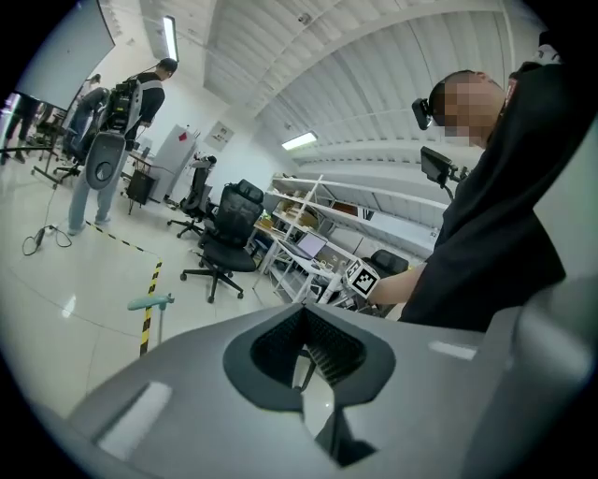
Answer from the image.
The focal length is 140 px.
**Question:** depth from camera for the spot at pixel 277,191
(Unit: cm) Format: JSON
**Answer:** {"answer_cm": 375.0}

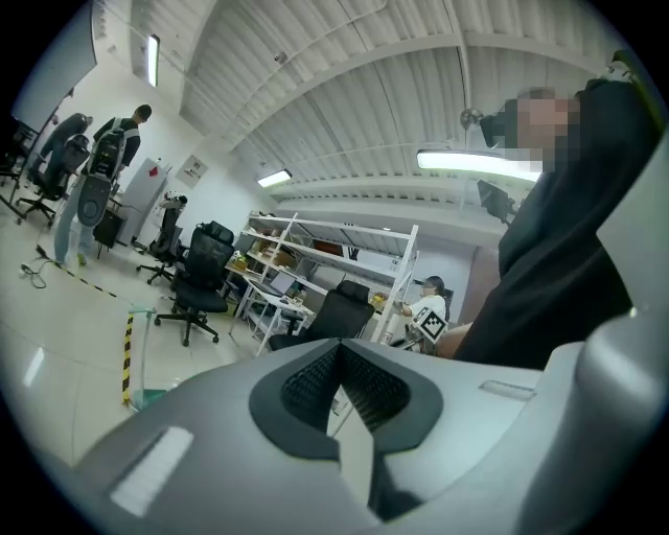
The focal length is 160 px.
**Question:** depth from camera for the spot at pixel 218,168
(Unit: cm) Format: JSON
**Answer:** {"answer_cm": 279.9}

